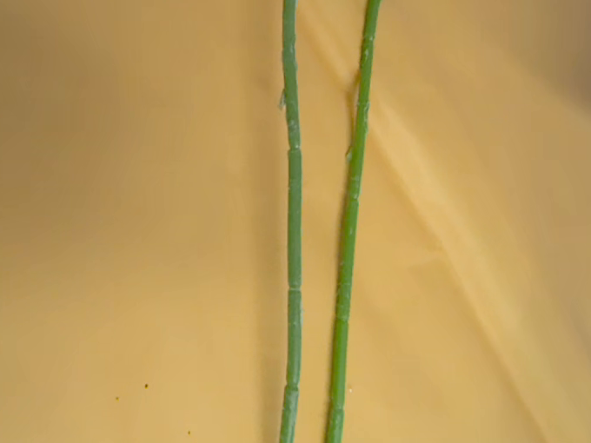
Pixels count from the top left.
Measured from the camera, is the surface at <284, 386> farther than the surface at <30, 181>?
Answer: Yes.
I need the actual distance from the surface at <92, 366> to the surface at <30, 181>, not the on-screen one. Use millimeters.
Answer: 63
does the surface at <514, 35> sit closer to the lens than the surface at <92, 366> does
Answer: No.
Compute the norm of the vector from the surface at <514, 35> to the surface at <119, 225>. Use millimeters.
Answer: 251
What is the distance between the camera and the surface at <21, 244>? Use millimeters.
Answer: 186
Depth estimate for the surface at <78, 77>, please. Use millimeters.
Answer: 199
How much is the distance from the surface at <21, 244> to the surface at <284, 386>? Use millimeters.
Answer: 119
